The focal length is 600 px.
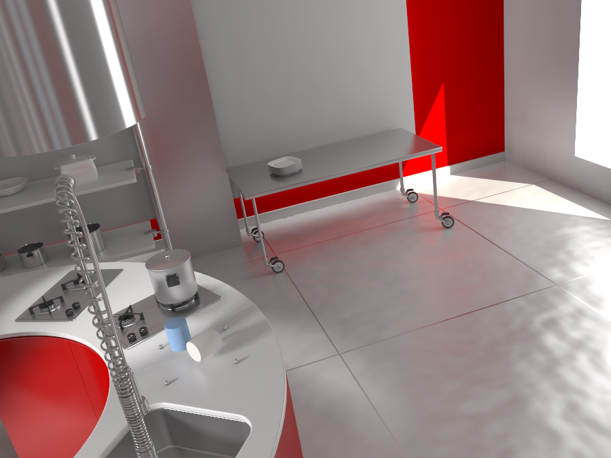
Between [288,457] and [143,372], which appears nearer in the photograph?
[288,457]

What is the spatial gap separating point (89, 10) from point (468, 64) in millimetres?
4230

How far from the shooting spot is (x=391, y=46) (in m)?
4.96

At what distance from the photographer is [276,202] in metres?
5.47

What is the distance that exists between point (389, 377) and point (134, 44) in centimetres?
289

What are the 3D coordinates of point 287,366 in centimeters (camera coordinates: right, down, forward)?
(-10, 80, 349)

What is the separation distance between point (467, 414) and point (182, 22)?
3.25 meters

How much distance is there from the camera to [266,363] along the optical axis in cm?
208

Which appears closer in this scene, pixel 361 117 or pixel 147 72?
pixel 147 72

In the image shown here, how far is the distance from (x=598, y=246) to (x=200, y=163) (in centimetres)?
300

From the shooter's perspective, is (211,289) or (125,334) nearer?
(125,334)

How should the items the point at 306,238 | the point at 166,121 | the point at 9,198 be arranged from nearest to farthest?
1. the point at 9,198
2. the point at 166,121
3. the point at 306,238

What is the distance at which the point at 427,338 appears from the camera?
11.6ft

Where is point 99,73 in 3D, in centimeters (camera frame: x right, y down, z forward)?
(-71, -54, 210)

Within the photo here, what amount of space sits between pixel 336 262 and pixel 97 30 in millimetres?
2834

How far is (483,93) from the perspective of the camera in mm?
5710

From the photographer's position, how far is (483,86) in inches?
224

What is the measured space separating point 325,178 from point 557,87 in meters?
2.23

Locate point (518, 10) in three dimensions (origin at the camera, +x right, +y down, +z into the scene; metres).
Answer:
(1.86, -1.90, 5.27)

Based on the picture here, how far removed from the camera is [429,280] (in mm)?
4131

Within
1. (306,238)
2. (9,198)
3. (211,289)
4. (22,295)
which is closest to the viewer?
(211,289)

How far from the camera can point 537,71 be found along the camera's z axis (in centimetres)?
523

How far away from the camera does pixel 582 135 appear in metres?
4.99
